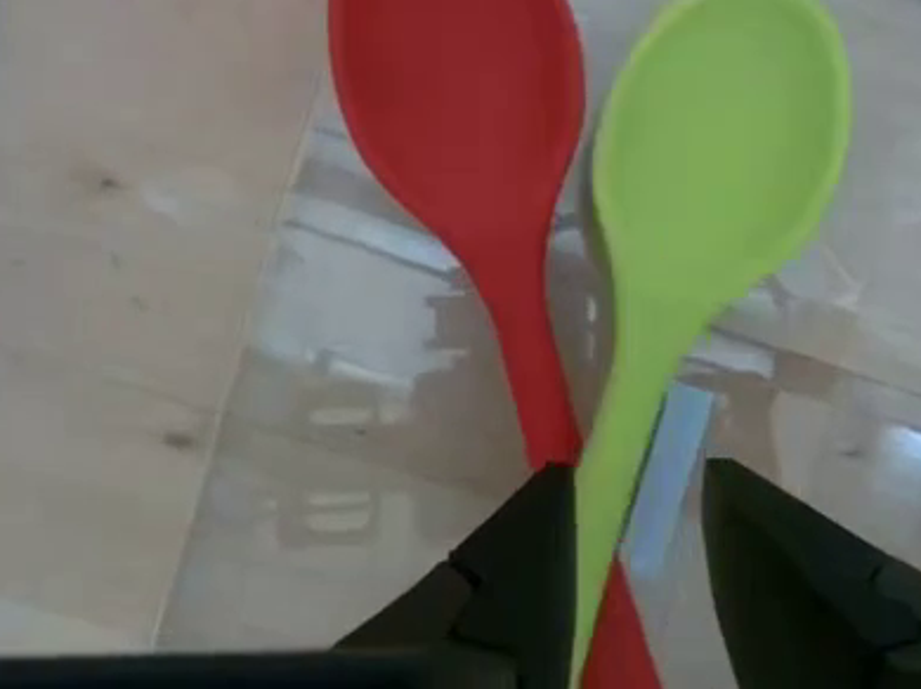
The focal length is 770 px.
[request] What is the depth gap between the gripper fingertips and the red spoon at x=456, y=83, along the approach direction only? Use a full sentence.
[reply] Along where the gripper points, the separation between its tips and the red spoon at x=456, y=83 is 3.3 cm.
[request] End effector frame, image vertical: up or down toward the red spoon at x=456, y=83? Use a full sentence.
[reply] For the jaws to point directly at the red spoon at x=456, y=83, the camera frame direction is up.
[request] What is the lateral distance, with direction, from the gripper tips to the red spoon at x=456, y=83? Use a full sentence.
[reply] The lateral move that lines the hand up with the red spoon at x=456, y=83 is 2.7 cm left.
